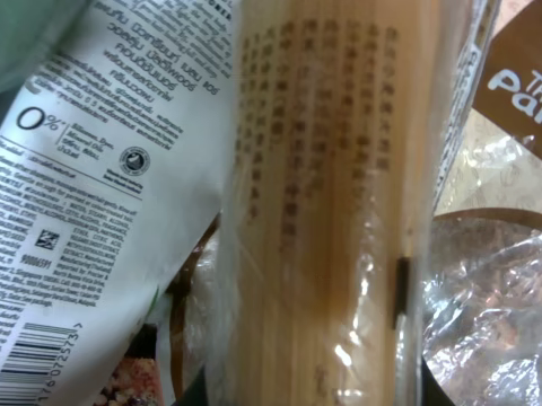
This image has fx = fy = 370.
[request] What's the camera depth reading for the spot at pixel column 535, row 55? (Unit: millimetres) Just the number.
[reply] 103
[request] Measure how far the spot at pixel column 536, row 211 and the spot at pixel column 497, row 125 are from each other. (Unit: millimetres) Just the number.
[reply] 30
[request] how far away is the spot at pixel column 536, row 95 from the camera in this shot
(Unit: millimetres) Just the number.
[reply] 103
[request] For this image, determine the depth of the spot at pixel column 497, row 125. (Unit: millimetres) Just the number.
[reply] 105
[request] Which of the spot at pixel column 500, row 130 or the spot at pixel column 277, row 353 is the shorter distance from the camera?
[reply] spot at pixel column 277, row 353
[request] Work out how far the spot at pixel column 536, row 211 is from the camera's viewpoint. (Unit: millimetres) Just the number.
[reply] 105
